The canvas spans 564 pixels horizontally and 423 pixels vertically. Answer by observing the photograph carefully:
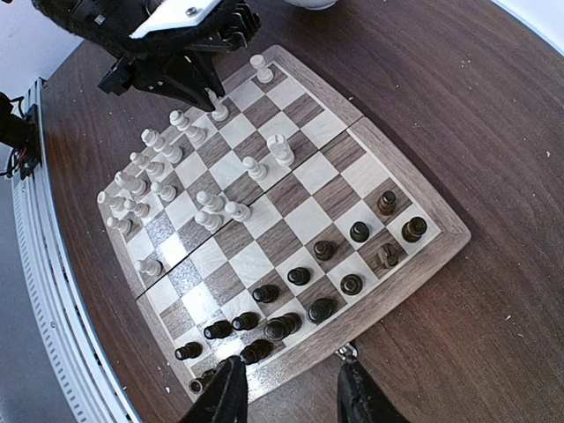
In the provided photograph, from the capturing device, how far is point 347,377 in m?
0.080

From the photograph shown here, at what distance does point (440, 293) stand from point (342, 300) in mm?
89

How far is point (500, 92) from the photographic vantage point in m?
0.254

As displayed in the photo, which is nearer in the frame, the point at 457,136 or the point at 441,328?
the point at 441,328

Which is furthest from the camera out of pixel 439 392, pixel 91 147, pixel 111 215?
pixel 91 147

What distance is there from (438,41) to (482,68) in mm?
61

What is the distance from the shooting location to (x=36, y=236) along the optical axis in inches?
14.72

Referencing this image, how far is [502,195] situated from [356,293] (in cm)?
17.0

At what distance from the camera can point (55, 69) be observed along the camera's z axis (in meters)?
0.516

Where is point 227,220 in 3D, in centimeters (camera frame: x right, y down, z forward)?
(-5.3, 1.1, 26.6)

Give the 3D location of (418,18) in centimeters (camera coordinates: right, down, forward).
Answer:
(16.7, -24.1, 30.2)

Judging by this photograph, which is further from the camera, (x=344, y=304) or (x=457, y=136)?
(x=457, y=136)

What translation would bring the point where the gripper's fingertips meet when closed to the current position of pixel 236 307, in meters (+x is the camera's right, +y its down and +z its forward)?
(-0.044, 0.030, 0.152)

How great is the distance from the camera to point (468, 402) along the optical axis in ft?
0.641

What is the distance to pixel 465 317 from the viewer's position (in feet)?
0.714

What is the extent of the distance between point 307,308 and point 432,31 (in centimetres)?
34.4

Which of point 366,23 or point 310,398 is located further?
point 366,23

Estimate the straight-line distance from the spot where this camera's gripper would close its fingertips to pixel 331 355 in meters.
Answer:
0.168

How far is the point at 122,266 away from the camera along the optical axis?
28.4 cm

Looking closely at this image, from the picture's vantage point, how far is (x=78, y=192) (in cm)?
36.7

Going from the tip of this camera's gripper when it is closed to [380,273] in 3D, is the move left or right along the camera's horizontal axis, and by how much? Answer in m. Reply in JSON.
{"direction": "right", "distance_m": 0.072}

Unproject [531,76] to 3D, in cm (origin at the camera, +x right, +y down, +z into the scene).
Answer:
(29.2, -15.8, 24.8)

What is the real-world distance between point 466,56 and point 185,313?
408 millimetres

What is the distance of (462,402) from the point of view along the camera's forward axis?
0.197 metres

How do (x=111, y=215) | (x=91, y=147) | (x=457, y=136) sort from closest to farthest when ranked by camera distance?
(x=457, y=136), (x=111, y=215), (x=91, y=147)

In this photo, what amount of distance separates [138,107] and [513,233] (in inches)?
18.80

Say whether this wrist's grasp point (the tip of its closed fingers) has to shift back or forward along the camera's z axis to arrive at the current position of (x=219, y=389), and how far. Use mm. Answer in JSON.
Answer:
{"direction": "back", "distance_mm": 22}
